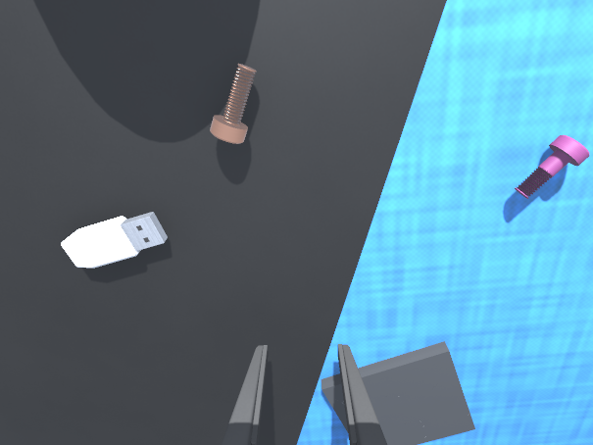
Determine whether the bolt at pixel [234, 109] or the plug at pixel [114, 240] is closer to the camera.
A) the bolt
B) the plug
-> A
From where this photo was taken, how far away is pixel [182, 84]?
A) 11.4 centimetres
B) 21.8 centimetres
C) 6.0 centimetres
-> A
Of pixel [256, 354] and the tile at pixel [411, 397], which has the smaller depth?
A) pixel [256, 354]
B) the tile at pixel [411, 397]
-> A
Of pixel [244, 60] and pixel [311, 245], which one is farther from the camera?
A) pixel [311, 245]
B) pixel [244, 60]
-> A
distance camera pixel [42, 215]
A) 13.5 centimetres
B) 9.2 centimetres
-> A
Looking at this photo, would you say pixel [17, 340] is nearer to the camera than pixel [14, 128]?
A) No
B) Yes
-> A
need distance the tile at pixel [411, 397] to the bolt at pixel [234, 109]
A) 10.7 centimetres
B) 16.0 centimetres
C) 23.9 centimetres
D) 35.8 centimetres
-> B
